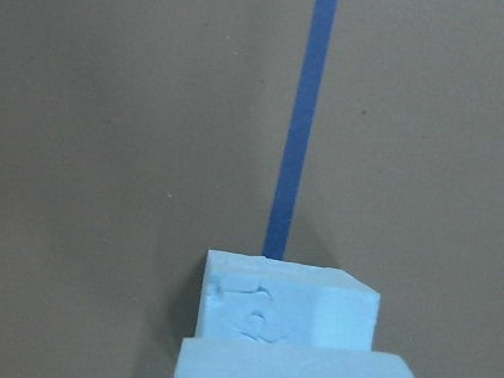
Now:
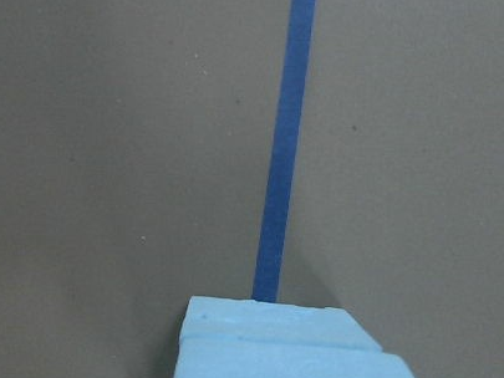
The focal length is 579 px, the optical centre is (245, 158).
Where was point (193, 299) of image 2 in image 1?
[210, 252]
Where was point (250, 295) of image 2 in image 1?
[261, 251]
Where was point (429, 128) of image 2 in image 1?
[429, 118]
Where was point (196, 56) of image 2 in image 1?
[227, 38]
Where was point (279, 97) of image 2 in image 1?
[299, 80]
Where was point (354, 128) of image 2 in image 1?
[363, 113]
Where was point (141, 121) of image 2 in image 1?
[175, 91]
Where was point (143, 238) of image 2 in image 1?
[170, 195]
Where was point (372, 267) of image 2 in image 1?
[370, 237]
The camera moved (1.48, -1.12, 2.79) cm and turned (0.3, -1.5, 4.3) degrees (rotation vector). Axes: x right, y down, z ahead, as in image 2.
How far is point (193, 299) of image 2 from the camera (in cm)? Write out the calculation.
Match in image 1: (210, 252)
Lens distortion: small
Without the rotation = (210, 252) rotated by (-0.3, 1.5, -4.3) degrees = (232, 257)
Disparity in y = 257 - 299 = -42 px
Pixels from centre = 257 - 158 = 99 px
Depth = (focal length × move down - pixels from centre × move ahead) / disparity = (579 × (-1.12) - 99 × 2.79) / (-42) = (-648.48 - 276.21) / (-42) = -924.69 / (-42) = 22.0 cm
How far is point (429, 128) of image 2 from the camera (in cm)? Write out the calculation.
Match in image 1: (429, 118)
Lens distortion: small
Without the rotation = (429, 118) rotated by (-0.3, 1.5, -4.3) degrees = (442, 106)
Disparity in y = 106 - 128 = -22 px
Pixels from centre = 106 - 158 = -52 px
Depth = (focal length × move down - pixels from centre × move ahead) / disparity = (579 × (-1.12) - (-52) × 2.79) / (-22) = (-648.48 - (-145.08)) / (-22) = -503.4 / (-22) = 22.9 cm
